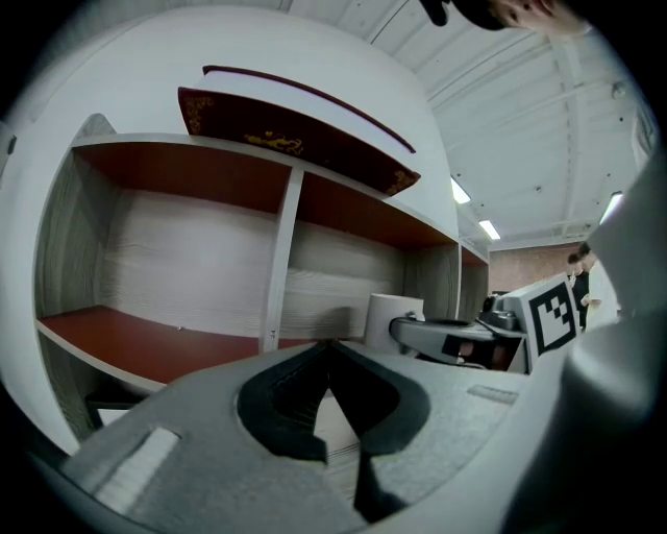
<question>Find the cup. Give the pixel, then the depth in cm.</question>
<answer>x=379, y=314, 19 cm</answer>
